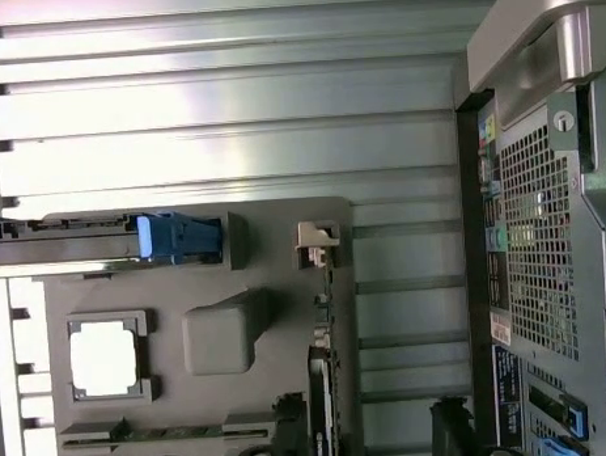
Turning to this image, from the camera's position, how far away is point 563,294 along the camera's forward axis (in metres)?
0.232

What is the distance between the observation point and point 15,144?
1.278 ft

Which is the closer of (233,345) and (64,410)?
(233,345)

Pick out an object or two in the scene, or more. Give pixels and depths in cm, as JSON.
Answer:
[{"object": "gpu", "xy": [323, 430], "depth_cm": 28.4}]

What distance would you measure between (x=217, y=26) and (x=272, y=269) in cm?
17.5

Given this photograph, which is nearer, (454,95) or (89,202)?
(454,95)

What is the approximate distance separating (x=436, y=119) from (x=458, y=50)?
0.167 feet

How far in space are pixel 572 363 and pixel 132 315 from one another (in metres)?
0.274

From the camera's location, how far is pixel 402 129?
0.367 m

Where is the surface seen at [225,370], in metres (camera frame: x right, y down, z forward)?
(-0.034, 0.062, 0.224)

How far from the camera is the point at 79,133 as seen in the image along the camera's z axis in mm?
383

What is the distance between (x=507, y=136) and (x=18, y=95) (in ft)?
1.105

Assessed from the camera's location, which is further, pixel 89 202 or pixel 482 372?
pixel 89 202

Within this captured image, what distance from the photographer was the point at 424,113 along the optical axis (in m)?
0.366

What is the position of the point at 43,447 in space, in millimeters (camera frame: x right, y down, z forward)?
(-189, 160, 376)

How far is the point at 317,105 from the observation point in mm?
372

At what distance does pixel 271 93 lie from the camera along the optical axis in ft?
1.229

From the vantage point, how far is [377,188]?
367mm
